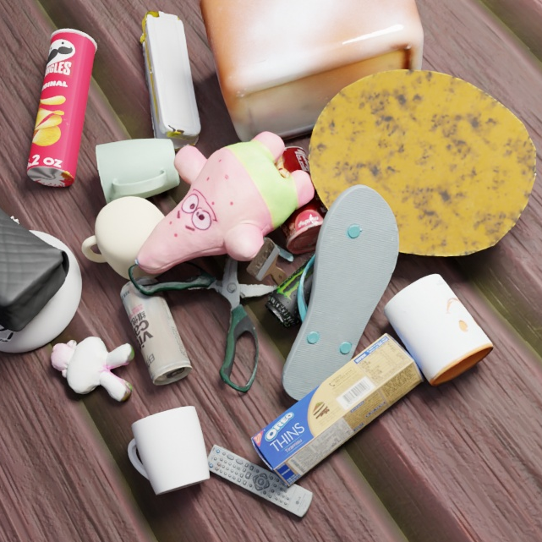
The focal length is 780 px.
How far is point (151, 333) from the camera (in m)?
0.97
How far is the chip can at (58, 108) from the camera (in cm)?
112.8
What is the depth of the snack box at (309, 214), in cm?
100.0
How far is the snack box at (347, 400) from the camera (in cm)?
91.1
